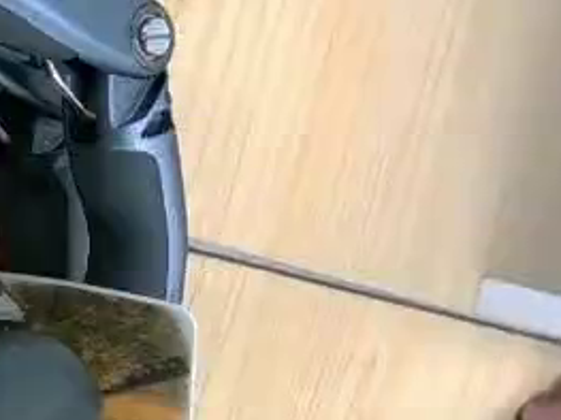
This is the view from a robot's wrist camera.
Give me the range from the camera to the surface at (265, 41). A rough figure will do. 0.28 m
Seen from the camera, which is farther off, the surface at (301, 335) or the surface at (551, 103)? the surface at (551, 103)
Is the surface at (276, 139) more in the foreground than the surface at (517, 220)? yes
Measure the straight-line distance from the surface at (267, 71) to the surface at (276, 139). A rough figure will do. 0.02 m
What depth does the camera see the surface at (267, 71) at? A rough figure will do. 0.29 m
